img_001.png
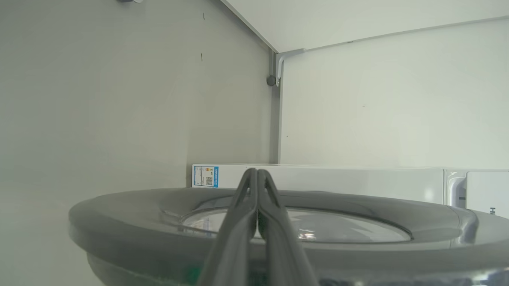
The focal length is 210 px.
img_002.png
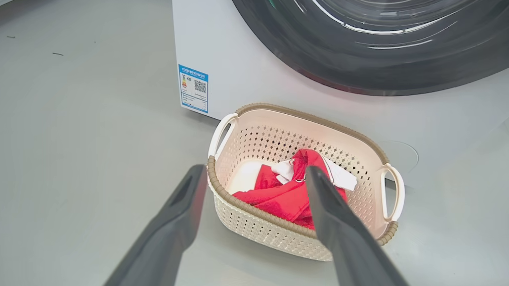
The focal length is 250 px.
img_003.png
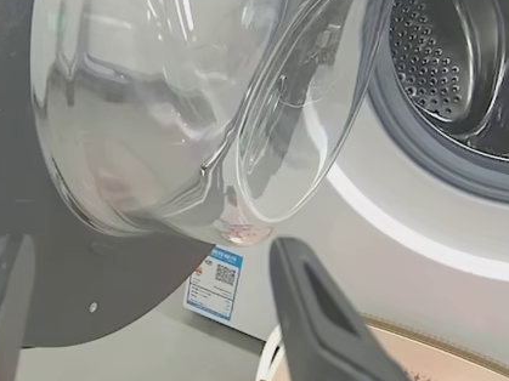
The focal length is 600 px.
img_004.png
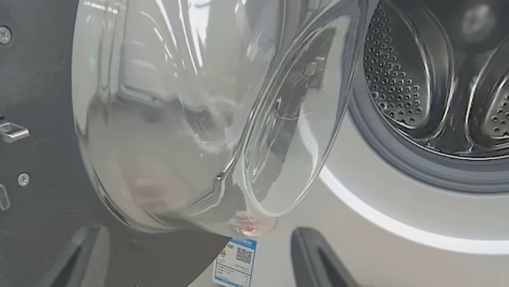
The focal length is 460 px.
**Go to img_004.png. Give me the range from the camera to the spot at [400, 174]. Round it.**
0.62 m

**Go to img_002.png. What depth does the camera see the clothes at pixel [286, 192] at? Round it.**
0.37 m

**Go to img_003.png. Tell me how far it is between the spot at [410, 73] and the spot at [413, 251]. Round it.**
0.18 m

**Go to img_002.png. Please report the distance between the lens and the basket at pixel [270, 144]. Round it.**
0.48 m

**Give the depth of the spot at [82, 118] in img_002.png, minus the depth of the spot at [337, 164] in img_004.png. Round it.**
-0.18 m

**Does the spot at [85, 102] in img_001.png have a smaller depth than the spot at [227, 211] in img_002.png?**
no

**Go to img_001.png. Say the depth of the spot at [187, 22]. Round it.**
0.69 m

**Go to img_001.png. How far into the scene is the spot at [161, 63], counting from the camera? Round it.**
0.60 m

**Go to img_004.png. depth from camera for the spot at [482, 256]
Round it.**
0.59 m

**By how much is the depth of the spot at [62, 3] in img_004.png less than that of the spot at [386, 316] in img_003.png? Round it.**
0.46 m

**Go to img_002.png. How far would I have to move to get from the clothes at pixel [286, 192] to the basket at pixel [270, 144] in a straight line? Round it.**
0.14 m

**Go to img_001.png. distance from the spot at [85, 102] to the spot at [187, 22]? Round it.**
0.42 m

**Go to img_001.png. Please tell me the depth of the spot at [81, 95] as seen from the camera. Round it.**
0.42 m

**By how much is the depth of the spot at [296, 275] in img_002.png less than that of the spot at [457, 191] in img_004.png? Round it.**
0.20 m

